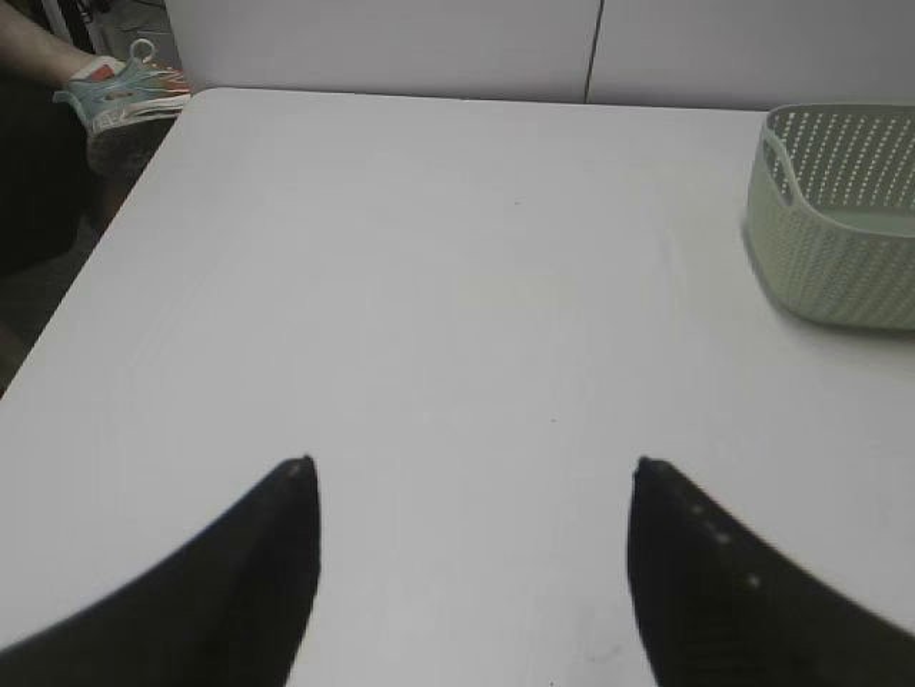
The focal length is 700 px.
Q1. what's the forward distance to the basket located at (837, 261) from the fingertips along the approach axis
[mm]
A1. 324 mm more.

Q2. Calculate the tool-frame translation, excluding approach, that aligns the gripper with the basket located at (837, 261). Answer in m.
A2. Move the gripper 0.229 m right and 0.047 m down.

